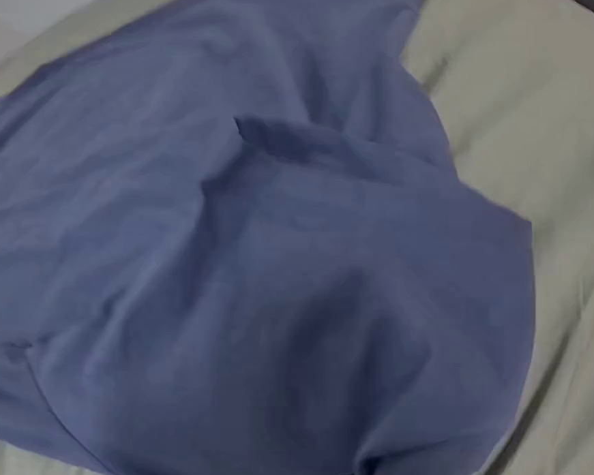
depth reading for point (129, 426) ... 13.2 centimetres
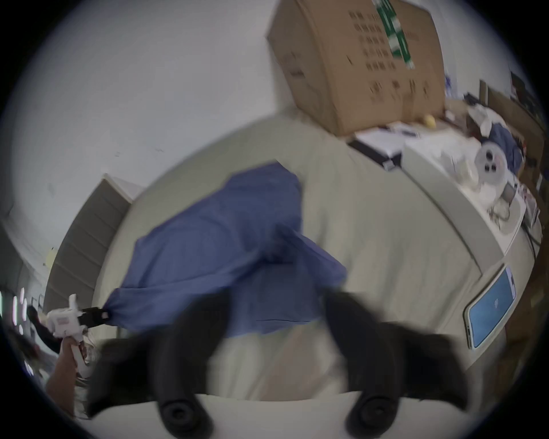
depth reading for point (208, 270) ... 29.3 centimetres
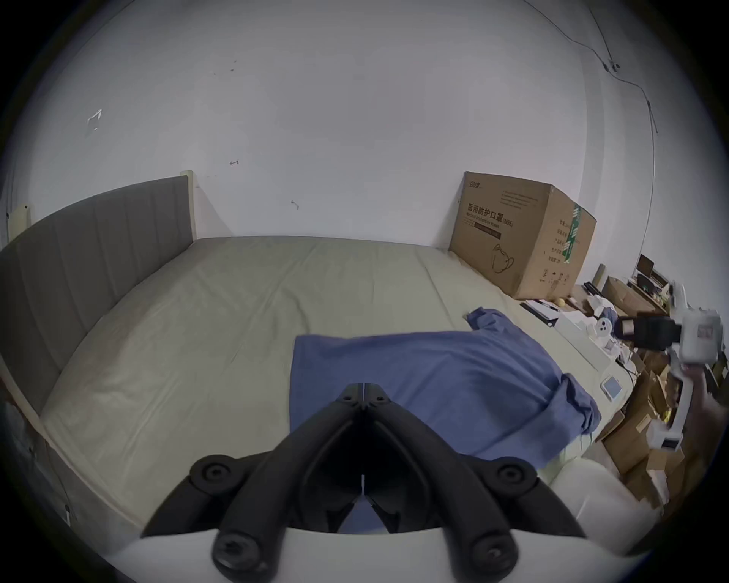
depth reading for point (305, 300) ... 55.2 centimetres
